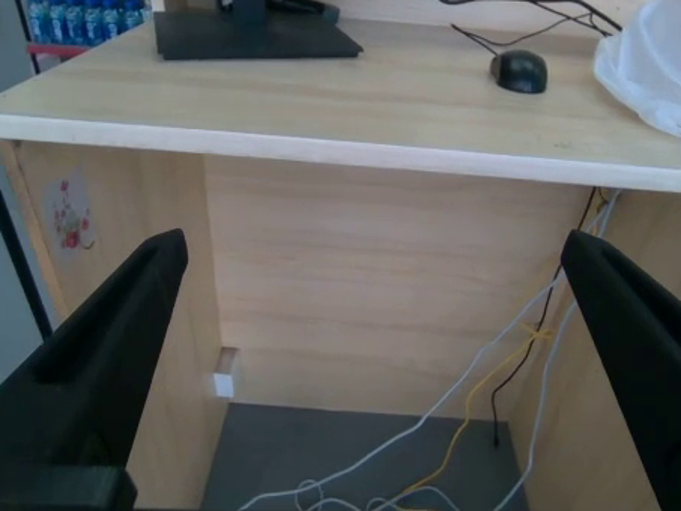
Operator: Which is closest to the camera between pixel (102, 18) and pixel (517, 429)?
Robot: pixel (517, 429)
Operator: From the camera, how far is pixel (214, 415)? A rough figure will do.
Robot: 116 cm
Operator: Check: pixel (414, 367) nearer than 90 cm to camera?
Robot: no
Operator: I need to know: is pixel (119, 187) over 90 cm from the camera?
Robot: no
Operator: Is pixel (666, 185) nearer to the camera than pixel (385, 307), or the other way round?
Robot: pixel (666, 185)
